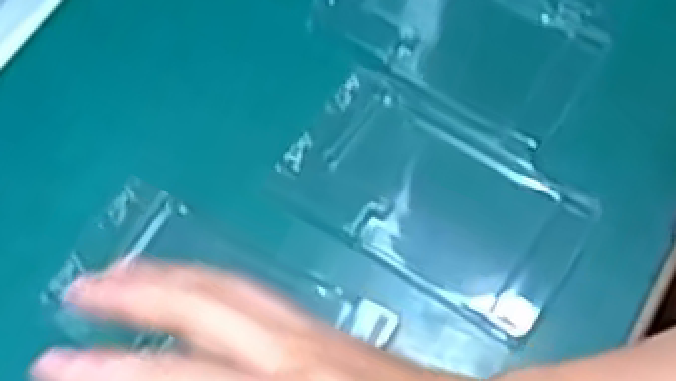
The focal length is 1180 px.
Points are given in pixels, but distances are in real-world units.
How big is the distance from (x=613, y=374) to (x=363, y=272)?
0.408 feet

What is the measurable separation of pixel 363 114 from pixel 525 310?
110 mm

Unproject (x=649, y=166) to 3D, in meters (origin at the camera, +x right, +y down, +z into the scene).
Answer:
(0.135, -0.010, 0.504)

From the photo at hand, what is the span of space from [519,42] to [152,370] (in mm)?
254

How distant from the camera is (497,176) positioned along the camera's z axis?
49.9 centimetres

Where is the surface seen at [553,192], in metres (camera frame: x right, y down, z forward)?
(0.092, 0.001, 0.497)

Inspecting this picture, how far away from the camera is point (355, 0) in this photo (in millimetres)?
539

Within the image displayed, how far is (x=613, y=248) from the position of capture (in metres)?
0.486

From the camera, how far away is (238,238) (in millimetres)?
485

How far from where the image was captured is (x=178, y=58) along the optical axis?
1.753ft

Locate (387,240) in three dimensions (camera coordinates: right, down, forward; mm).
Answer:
(21, 21, 486)

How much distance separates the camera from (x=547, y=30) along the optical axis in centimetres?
54.2

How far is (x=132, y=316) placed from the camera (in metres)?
0.390

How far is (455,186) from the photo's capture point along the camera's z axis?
0.498 meters

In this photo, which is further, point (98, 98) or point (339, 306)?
point (98, 98)

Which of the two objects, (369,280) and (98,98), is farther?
(98,98)

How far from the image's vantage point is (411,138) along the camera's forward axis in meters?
0.506

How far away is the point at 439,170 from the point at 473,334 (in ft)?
0.242

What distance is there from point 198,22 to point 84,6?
0.220 feet

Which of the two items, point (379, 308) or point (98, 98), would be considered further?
point (98, 98)

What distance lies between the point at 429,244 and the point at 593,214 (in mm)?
71
